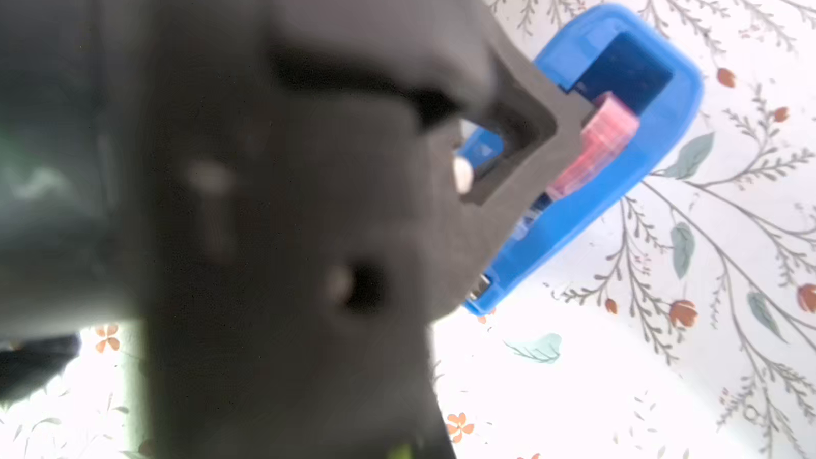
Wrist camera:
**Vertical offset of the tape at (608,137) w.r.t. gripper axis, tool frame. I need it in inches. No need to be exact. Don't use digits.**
Two inches up

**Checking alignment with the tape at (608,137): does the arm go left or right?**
Right

